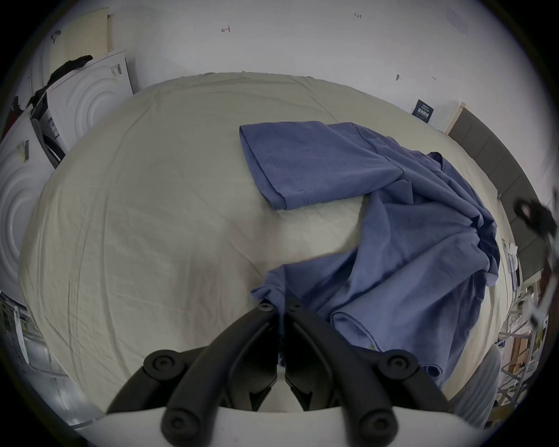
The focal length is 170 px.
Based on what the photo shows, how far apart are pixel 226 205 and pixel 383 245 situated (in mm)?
170

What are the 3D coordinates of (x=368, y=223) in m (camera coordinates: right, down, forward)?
(0.100, -0.001, 0.170)

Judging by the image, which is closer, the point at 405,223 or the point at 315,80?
the point at 405,223

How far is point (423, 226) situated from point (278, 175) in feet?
0.694

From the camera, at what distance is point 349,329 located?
11.2 cm

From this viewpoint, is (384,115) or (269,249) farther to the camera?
(384,115)

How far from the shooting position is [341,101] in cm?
39.8

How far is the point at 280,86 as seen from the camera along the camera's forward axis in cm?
39.8

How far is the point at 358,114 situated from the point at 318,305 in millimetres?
464

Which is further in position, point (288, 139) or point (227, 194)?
point (288, 139)

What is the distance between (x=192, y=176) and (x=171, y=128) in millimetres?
159

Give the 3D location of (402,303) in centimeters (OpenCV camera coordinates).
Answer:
(12.4, 8.1, 12.6)

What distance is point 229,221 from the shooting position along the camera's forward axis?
151 mm

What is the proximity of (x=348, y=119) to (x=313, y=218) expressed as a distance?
0.305m

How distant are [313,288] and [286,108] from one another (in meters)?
0.341

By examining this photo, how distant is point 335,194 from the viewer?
174 mm

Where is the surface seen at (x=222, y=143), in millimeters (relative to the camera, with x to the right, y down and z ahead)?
(-81, -114, 209)

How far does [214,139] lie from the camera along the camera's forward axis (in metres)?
0.214

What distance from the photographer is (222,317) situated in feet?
0.363

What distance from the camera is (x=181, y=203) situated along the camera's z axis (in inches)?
6.11

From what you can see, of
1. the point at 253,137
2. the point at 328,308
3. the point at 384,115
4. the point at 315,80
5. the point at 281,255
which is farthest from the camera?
the point at 315,80

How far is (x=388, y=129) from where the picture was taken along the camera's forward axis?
337mm

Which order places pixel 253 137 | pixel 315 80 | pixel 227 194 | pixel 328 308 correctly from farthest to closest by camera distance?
pixel 315 80
pixel 253 137
pixel 227 194
pixel 328 308
